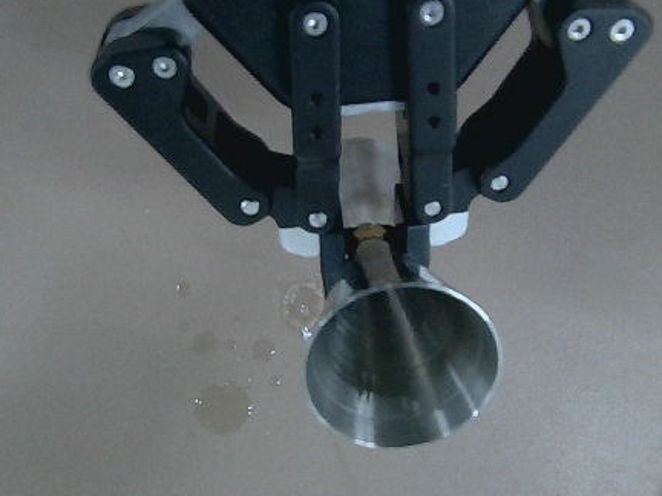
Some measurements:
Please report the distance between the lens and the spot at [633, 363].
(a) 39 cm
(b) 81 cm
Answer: a
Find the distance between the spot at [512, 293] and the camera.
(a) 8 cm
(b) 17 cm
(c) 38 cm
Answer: c
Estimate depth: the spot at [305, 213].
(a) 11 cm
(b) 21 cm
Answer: b
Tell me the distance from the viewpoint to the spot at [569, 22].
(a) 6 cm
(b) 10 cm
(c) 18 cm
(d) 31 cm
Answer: c
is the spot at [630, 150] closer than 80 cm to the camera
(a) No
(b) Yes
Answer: b
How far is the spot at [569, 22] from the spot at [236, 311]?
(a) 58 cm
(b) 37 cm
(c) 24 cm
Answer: c
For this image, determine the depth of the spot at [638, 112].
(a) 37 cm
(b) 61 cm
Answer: a
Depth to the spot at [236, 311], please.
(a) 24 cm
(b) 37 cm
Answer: b
